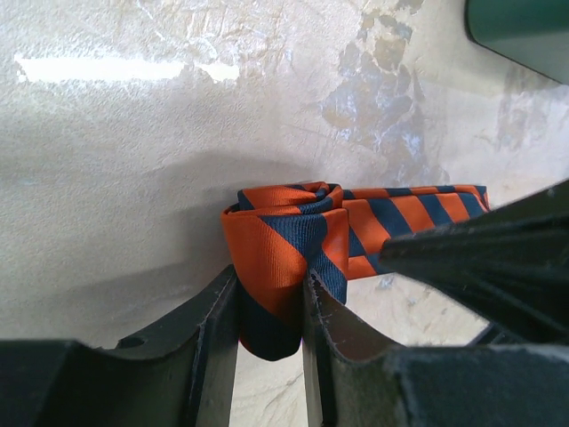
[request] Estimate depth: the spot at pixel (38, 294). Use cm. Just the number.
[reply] 12.1
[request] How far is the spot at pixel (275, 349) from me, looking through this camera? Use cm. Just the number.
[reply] 12.9
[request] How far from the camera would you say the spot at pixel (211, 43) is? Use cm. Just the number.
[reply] 14.0
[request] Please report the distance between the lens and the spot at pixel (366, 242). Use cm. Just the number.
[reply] 21.5
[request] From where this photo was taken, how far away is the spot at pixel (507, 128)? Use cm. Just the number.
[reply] 33.8
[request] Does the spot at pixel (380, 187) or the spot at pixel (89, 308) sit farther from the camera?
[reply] spot at pixel (380, 187)
